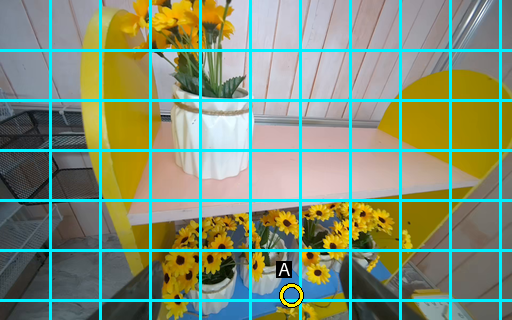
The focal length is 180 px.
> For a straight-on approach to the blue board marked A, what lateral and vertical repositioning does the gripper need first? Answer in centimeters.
right: 8.0 centimetres, down: 29.3 centimetres
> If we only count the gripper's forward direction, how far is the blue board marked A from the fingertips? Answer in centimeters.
14.6 centimetres
